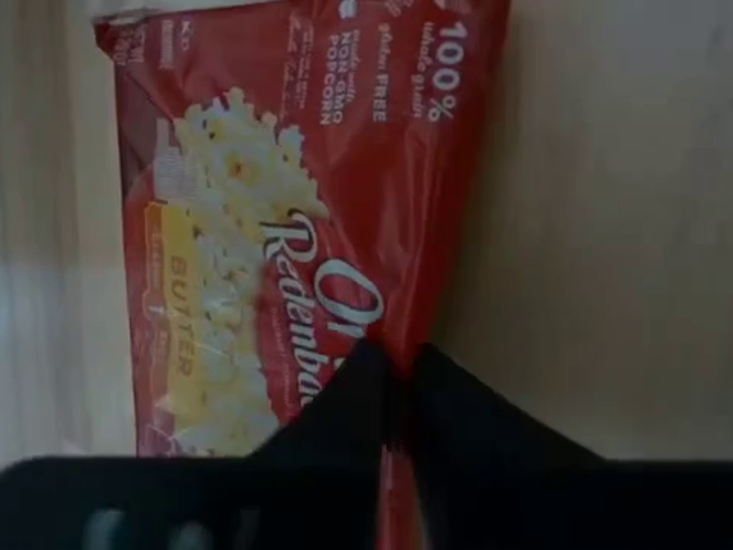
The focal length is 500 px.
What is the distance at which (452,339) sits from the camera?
10.9 cm

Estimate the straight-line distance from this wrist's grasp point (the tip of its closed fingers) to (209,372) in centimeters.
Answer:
5.0

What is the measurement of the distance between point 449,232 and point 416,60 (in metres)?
0.03

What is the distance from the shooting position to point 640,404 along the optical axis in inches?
3.67

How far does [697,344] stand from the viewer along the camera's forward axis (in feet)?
0.29

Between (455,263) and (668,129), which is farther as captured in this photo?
(455,263)

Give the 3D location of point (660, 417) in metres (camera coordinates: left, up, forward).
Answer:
(-0.055, -0.027, 0.092)

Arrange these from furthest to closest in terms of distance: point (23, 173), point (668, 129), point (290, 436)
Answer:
point (23, 173)
point (668, 129)
point (290, 436)

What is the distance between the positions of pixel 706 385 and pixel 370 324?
0.06 meters

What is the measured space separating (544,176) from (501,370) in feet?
0.13

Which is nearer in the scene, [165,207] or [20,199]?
[165,207]

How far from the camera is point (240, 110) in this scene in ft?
0.36

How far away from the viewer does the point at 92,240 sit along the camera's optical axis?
0.16 metres

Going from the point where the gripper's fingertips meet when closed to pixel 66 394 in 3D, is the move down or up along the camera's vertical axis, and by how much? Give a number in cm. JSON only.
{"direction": "down", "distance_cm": 2.5}

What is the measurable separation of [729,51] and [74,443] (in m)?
0.23

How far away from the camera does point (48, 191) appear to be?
168 millimetres

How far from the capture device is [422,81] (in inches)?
3.51

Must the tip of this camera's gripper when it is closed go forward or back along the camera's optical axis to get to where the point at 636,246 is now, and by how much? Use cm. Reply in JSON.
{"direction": "back", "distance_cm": 2.0}

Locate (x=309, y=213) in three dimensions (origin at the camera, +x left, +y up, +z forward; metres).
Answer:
(0.012, 0.013, 0.103)

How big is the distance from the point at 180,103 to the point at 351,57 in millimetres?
47

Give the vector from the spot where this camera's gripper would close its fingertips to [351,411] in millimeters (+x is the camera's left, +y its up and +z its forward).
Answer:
(9, 0, -39)

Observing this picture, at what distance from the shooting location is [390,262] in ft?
0.32

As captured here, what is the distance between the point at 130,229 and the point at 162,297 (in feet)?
0.07

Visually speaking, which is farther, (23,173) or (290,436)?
(23,173)

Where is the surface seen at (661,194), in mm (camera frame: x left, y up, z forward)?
(-51, 14, 86)

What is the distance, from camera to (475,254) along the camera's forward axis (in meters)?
0.10

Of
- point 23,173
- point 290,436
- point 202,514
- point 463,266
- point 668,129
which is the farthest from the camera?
point 23,173
